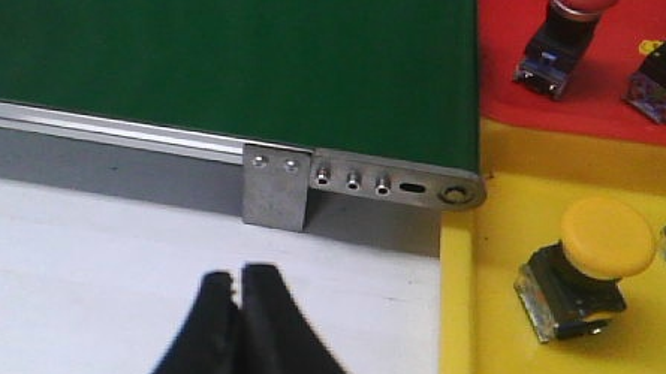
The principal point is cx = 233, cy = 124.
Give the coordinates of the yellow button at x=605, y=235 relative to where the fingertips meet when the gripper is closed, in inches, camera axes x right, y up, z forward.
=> [5.9, -0.5, 7.4]
